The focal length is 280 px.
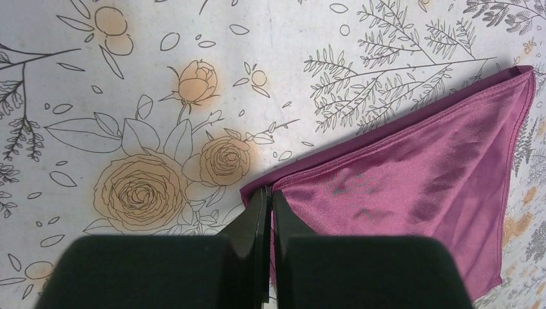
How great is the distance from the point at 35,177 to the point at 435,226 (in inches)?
10.40

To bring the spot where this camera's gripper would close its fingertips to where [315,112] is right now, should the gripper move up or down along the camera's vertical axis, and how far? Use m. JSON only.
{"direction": "up", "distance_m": 0.043}

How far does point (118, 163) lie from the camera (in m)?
0.118

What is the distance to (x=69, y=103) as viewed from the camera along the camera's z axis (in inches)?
4.13

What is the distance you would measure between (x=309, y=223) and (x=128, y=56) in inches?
5.16

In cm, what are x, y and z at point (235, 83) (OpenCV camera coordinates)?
(-1.8, -3.5, 13.0)

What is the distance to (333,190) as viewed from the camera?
0.575 ft

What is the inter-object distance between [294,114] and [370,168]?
0.226ft

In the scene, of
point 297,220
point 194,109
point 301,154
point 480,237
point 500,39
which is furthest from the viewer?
point 480,237

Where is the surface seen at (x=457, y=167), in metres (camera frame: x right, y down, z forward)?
(0.144, 0.008, 0.216)

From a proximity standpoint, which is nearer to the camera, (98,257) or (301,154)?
(98,257)

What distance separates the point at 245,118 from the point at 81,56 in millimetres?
70

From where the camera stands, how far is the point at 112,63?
10.7 cm

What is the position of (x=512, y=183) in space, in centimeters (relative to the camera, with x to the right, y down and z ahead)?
(24.4, 2.7, 28.0)

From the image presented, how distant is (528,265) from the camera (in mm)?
364

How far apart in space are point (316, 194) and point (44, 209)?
0.438 feet

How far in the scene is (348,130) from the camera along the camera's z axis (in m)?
0.167

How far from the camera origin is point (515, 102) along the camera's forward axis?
0.222 meters

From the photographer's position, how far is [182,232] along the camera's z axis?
0.459 feet

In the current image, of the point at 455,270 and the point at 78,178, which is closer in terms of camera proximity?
the point at 455,270

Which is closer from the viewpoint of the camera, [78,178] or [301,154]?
[78,178]

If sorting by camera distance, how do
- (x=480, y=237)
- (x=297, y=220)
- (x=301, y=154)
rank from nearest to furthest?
(x=297, y=220)
(x=301, y=154)
(x=480, y=237)

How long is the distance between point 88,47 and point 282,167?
102 millimetres

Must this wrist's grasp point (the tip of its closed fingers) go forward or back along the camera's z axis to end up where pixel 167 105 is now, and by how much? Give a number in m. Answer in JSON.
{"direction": "back", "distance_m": 0.029}

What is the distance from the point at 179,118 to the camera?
0.406 feet

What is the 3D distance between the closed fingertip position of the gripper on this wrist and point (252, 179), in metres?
0.012

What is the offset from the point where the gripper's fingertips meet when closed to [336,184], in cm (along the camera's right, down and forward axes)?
(4.1, -0.2, 2.5)
